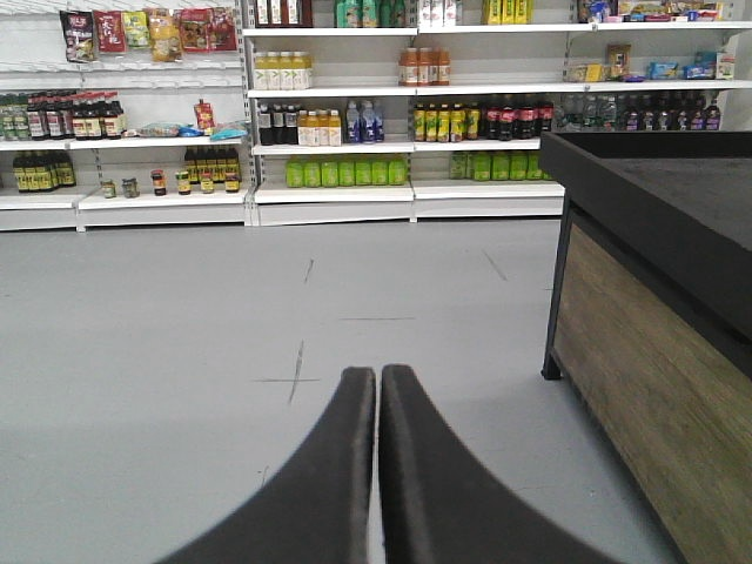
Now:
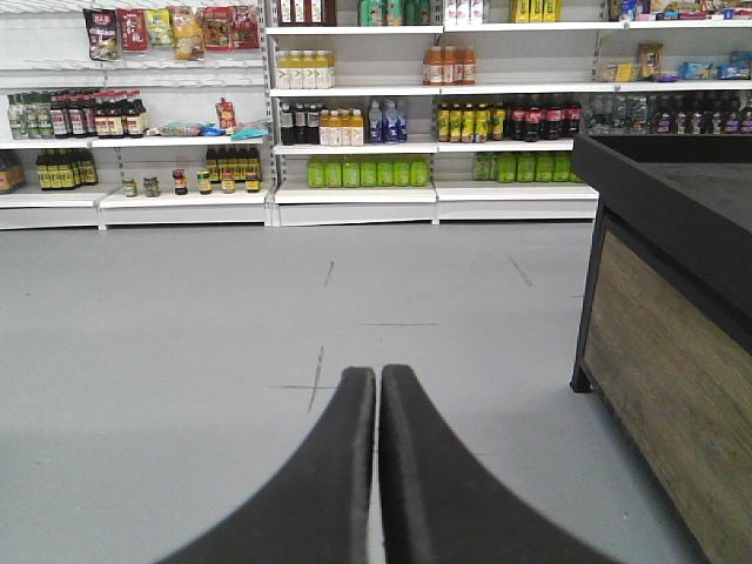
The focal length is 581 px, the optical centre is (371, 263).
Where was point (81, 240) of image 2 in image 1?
[60, 241]
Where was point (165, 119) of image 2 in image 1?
[143, 120]
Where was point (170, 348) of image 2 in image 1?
[152, 345]
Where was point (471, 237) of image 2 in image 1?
[448, 234]
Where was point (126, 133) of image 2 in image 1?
[104, 134]
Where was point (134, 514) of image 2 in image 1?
[120, 503]
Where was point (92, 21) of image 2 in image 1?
[68, 23]
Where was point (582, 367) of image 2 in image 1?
[552, 355]
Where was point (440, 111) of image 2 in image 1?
[416, 111]
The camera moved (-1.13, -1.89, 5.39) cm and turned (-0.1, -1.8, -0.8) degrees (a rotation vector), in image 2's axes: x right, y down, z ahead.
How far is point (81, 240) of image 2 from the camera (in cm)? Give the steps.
Same point in image 1: (60, 241)
Lens distortion: small
With the camera's turn undone = (60, 241) rotated by (0.1, 1.8, 0.8) degrees = (83, 236)
Shift in y = 236 − 240 = -4 px, too small to triangulate
Depth ≈ 305.8 cm
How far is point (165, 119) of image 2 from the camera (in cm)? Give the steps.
Same point in image 1: (143, 120)
Lens distortion: small
With the camera's turn undone = (143, 120) rotated by (0.1, 1.8, 0.8) degrees = (166, 118)
Shift in x = 166 − 165 = 1 px, too small to triangulate
Depth ≈ 339.7 cm
